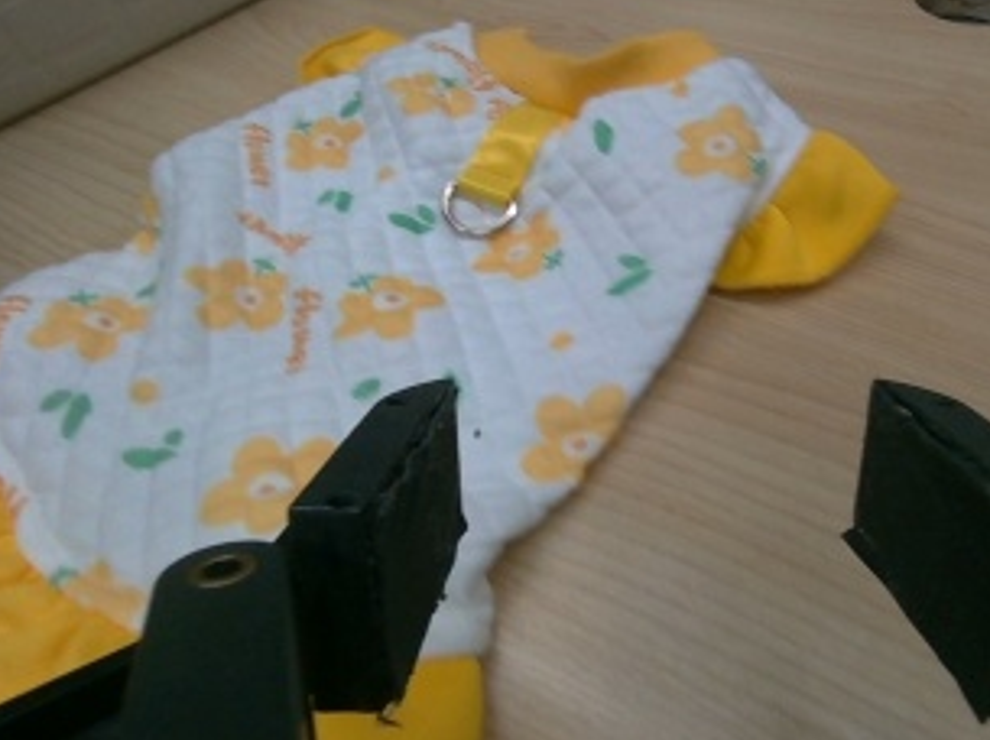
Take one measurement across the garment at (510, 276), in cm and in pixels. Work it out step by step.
Actual span ≈ 24.4 cm
Opposite edges: (37, 595), (778, 97)
Apparent span = sqrt((778 - 37)^2 + (595 - 97)^2) = 893 px
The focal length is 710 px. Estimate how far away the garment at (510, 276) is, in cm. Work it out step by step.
Depth = focal length * actual span / apparent span = 710 * 24.4 / 893 = 19.4 cm
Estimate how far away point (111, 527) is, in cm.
15.8
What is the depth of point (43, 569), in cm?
15.5
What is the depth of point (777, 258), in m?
0.21
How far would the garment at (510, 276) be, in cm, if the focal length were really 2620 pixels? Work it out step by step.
Depth = focal length * actual span / apparent span = 2620 * 24.4 / 893 = 71.6 cm
